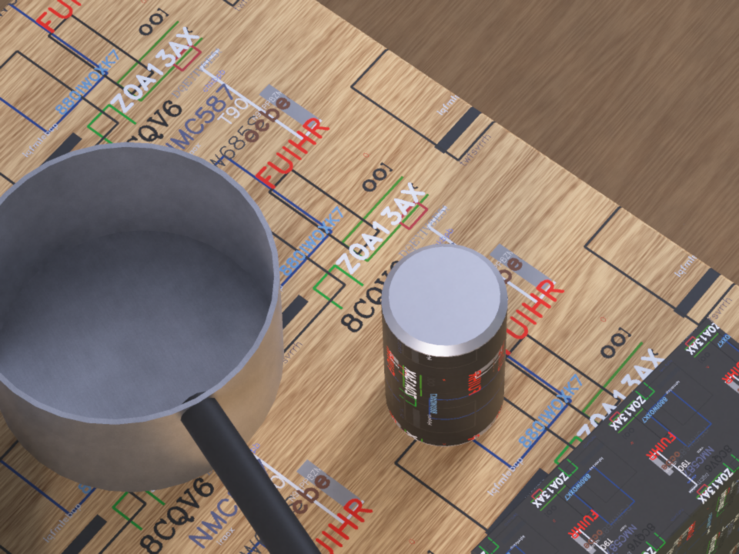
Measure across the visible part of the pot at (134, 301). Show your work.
True span ≈ 19.1 cm
Edge pixels: (111, 143), (161, 488)
Apparent span = √((161 − 111)² + (488 − 143)²) = 349 px
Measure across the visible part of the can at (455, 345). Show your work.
True span ≈ 6.4 cm
Edge pixels: (383, 345), (505, 345)
Apparent span = 505 − 383 = 122 px
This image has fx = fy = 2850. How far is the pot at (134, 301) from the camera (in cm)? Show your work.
Depth = focal length × true span / apparent span = 2850 × 19.1 / 349 = 156.0 cm
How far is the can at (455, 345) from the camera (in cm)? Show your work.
Depth = focal length × true span / apparent span = 2850 × 6.4 / 122 = 149.5 cm
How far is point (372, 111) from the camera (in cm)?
167.5
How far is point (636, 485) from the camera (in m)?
1.319
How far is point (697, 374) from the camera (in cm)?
134.5
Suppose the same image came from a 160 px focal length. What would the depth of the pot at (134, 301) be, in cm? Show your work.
Depth = focal length × true span / apparent span = 160 × 19.1 / 349 = 8.8 cm
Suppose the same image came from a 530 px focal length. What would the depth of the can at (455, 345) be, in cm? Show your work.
Depth = focal length × true span / apparent span = 530 × 6.4 / 122 = 27.8 cm
